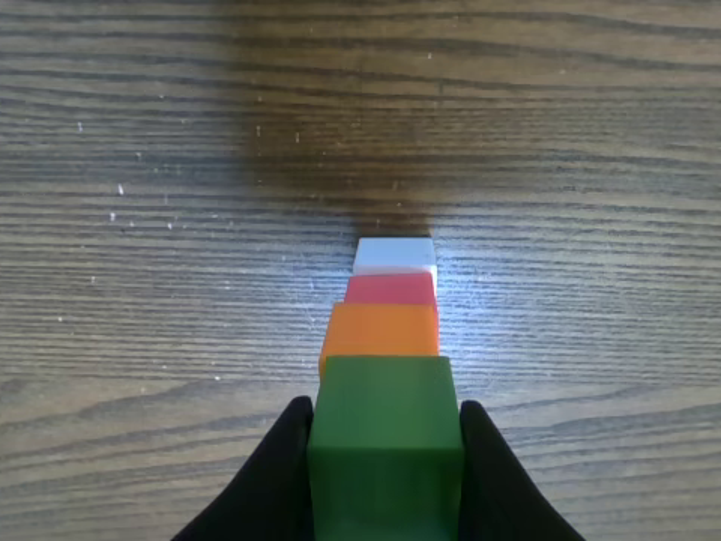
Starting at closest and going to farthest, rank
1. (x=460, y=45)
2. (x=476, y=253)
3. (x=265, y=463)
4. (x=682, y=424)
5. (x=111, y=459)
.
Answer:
(x=265, y=463)
(x=460, y=45)
(x=476, y=253)
(x=682, y=424)
(x=111, y=459)

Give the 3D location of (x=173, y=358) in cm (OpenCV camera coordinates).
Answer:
(-7.5, 3.5, 20.0)

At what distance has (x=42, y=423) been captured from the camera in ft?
0.71

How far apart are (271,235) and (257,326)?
3.8 cm

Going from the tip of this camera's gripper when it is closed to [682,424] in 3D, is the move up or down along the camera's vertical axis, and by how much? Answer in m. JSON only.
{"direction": "down", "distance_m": 0.032}

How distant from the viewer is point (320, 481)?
0.08 meters

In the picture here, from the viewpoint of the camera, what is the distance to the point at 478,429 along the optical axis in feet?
0.25

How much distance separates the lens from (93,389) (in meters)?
0.21

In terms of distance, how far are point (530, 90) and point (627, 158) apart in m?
0.04

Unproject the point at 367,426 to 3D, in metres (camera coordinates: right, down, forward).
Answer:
(0.001, 0.025, 0.080)

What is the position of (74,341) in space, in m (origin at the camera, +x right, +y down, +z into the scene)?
(-0.114, 0.028, 0.200)

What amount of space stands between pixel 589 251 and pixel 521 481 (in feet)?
0.41

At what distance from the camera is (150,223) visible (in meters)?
0.18

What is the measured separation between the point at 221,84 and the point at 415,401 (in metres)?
0.12

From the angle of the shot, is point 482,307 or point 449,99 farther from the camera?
point 482,307

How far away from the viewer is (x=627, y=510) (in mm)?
215

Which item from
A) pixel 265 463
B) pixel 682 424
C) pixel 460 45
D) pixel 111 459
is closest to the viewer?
pixel 265 463

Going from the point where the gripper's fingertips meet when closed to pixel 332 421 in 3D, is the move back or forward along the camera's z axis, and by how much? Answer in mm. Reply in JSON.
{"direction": "back", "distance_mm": 19}

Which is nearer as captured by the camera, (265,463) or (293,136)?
(265,463)

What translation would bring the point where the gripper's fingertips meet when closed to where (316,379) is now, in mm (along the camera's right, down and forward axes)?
(-23, 12, 100)

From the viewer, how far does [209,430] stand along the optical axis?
21.3 cm

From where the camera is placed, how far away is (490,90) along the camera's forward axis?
153 mm

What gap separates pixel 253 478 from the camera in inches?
2.59

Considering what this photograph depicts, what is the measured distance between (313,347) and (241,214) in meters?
0.06

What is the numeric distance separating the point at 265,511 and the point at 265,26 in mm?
139

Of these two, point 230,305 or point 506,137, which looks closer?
point 506,137

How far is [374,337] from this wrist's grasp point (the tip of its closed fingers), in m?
0.02
